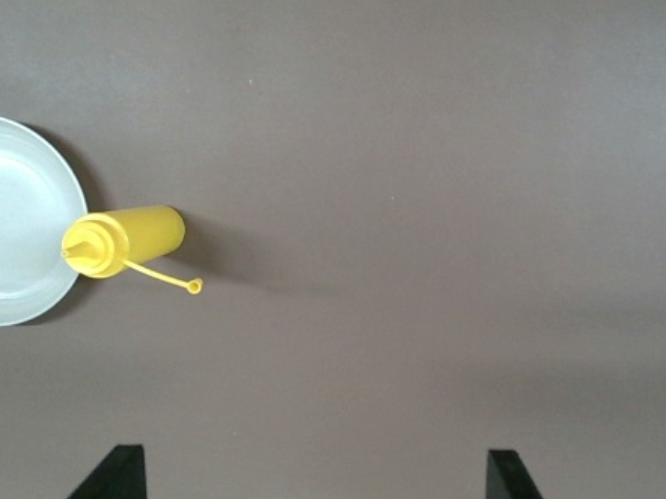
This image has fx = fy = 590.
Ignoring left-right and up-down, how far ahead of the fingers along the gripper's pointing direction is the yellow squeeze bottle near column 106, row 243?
25.6 cm more.

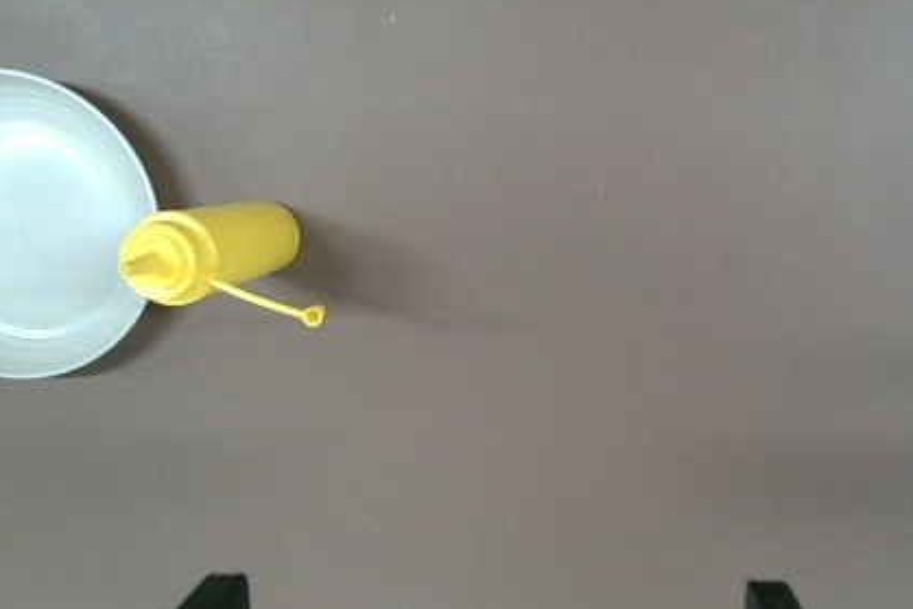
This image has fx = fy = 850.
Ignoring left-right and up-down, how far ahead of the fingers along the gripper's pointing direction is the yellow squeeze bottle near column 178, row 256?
25.4 cm more.

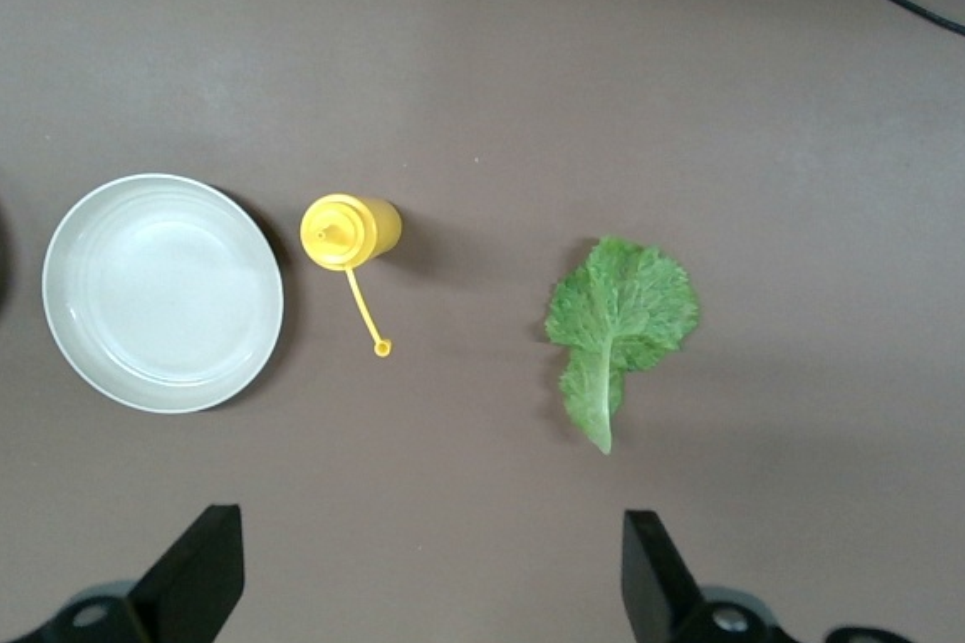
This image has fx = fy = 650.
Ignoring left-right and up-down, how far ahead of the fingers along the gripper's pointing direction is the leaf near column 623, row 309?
36.9 cm more.

